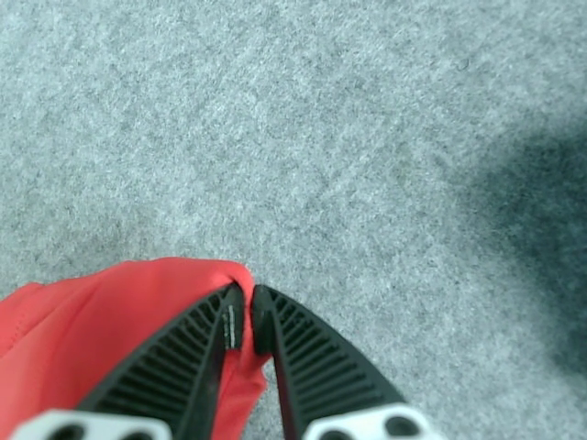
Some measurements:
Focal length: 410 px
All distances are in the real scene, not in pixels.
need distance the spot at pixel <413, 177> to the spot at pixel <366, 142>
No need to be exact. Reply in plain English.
The distance from the spot at pixel <413, 177> to the spot at pixel <366, 142> is 1 in.
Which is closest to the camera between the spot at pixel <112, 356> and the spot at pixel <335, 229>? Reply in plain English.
Looking at the spot at pixel <112, 356> and the spot at pixel <335, 229>, the camera sits closer to the spot at pixel <112, 356>.
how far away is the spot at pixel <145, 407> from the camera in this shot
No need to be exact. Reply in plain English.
Relative to the camera, the spot at pixel <145, 407> sits at a depth of 3 in.
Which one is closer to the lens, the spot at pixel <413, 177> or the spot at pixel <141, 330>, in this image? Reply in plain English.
Of the spot at pixel <141, 330> and the spot at pixel <413, 177>, the one nearer the lens is the spot at pixel <141, 330>.
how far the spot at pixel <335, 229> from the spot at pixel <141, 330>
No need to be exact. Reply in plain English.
Going straight from the spot at pixel <335, 229> to the spot at pixel <141, 330> covers 3 in.
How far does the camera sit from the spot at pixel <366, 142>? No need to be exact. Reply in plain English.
Looking through the camera, the spot at pixel <366, 142> is about 7 in away.
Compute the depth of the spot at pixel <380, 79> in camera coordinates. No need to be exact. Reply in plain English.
The camera is separated from the spot at pixel <380, 79> by 7 in.
